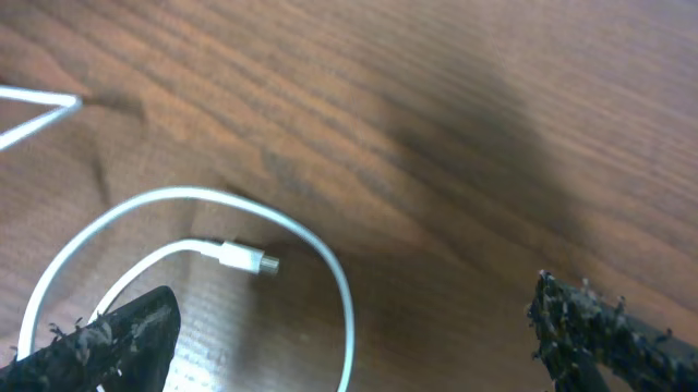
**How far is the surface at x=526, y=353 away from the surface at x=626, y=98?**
Estimated: 0.15 metres.

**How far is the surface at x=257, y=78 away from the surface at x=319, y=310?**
Estimated: 0.11 metres.

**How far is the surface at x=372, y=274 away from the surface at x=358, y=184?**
Estimated: 0.04 metres.

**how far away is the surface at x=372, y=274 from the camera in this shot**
Estimated at 0.15 metres.

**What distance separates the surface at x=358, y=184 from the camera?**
It's 0.16 metres away.

